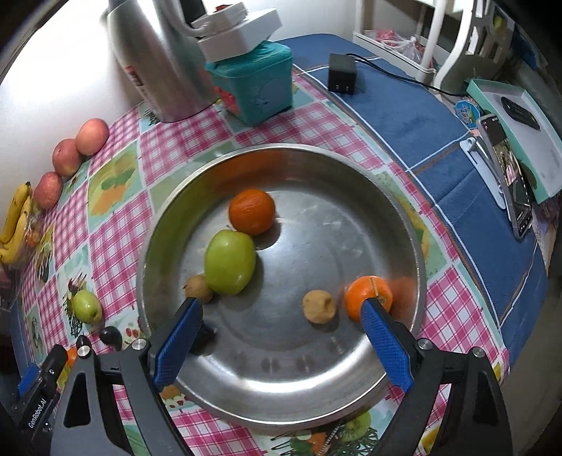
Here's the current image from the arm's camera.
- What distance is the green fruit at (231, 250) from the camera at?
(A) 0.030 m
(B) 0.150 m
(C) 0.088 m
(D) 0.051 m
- B
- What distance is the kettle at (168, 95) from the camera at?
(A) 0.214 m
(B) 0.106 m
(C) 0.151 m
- A
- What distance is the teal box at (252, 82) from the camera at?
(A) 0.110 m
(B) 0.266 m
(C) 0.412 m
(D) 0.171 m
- D
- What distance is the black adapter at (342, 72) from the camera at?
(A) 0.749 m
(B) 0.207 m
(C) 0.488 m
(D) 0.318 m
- B
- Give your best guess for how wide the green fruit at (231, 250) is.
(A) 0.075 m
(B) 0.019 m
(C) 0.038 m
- C
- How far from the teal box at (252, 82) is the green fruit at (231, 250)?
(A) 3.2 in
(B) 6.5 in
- B
